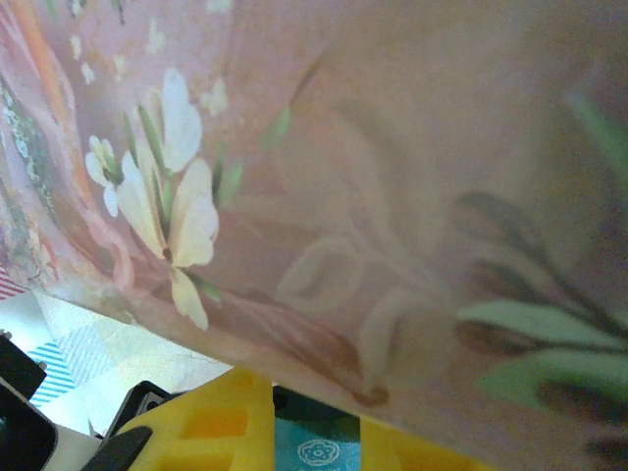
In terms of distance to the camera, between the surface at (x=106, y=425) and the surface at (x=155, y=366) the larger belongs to the surface at (x=106, y=425).
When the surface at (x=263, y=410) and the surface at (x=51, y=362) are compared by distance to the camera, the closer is the surface at (x=263, y=410).
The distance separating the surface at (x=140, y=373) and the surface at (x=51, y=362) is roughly 37.6 cm.
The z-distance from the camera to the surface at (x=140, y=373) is 34.7 cm.
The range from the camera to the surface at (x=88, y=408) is 55.8 cm.
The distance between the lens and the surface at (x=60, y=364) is 61.6 cm.
